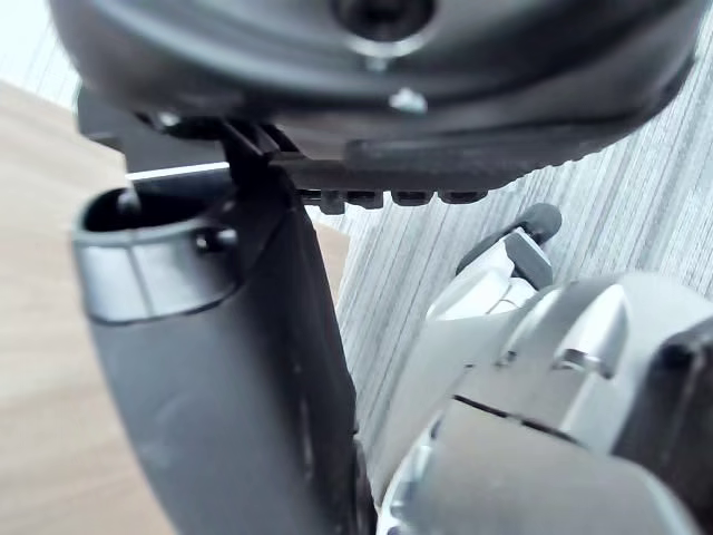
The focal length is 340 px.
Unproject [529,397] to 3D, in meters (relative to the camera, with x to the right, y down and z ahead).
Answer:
(0.038, 0.028, 0.076)

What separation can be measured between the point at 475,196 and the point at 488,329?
67mm

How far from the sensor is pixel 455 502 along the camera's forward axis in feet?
0.240

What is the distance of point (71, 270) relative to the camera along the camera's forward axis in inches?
9.55

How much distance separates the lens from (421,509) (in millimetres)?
82

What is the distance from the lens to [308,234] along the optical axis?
6.1 cm

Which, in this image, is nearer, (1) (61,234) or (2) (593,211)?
(1) (61,234)

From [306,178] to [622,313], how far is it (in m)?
0.077

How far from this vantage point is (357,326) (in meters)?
0.668

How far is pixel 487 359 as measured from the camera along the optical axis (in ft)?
0.352

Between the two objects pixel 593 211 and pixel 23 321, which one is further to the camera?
pixel 593 211

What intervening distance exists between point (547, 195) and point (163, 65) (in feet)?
2.016

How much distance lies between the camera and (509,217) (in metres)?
0.569

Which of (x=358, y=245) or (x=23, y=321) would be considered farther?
(x=358, y=245)

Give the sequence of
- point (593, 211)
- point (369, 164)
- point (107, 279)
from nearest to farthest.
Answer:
point (107, 279)
point (369, 164)
point (593, 211)

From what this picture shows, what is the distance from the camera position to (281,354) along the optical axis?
0.048 metres

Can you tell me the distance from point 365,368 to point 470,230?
0.328 m

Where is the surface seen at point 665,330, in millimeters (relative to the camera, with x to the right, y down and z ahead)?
(65, 12, 71)

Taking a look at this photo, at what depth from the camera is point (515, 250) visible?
505 mm

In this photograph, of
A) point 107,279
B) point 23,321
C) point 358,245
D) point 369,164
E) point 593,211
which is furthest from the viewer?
point 358,245

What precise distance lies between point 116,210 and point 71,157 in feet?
0.837

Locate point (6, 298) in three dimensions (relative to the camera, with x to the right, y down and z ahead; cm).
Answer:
(-23.0, 1.5, 20.9)

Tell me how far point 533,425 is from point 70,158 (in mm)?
306
